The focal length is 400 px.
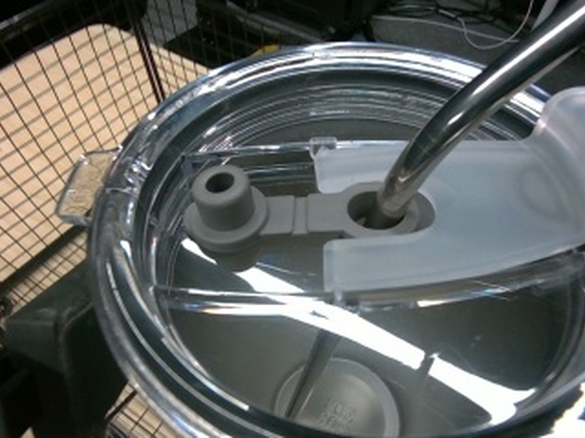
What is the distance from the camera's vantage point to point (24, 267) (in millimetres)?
316

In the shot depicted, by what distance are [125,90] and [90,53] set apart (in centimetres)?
9.9

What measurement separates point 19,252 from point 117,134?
14.4 cm

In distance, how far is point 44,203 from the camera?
355 millimetres

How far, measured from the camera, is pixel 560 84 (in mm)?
1470

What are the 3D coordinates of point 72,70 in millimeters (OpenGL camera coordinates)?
(-254, 173, -473)

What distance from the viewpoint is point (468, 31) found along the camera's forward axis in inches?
65.93

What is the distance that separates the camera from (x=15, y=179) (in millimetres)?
372

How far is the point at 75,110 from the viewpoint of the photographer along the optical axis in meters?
0.424

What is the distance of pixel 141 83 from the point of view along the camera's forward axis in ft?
1.504

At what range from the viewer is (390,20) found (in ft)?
5.673

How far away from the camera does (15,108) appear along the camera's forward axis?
0.423 m

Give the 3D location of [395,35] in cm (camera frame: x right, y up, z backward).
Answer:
(44.1, 78.3, -166.2)

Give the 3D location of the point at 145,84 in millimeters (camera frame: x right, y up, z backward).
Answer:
(-165, 151, -456)

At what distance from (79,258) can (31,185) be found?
0.332ft
